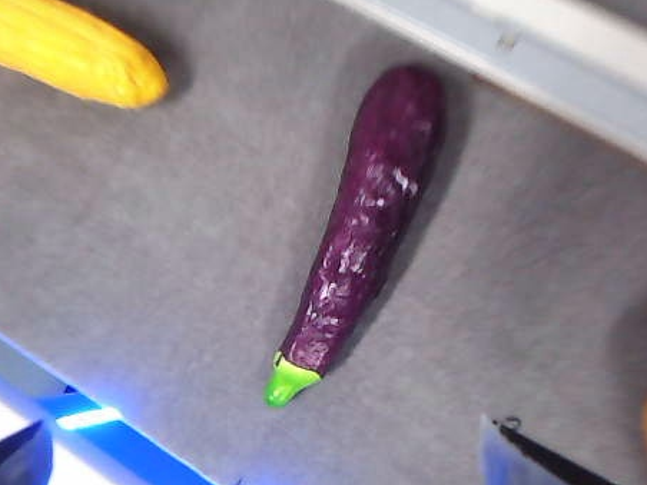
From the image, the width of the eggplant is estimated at 0.034 metres.
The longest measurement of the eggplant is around 0.152 metres.
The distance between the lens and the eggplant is 0.283 metres.
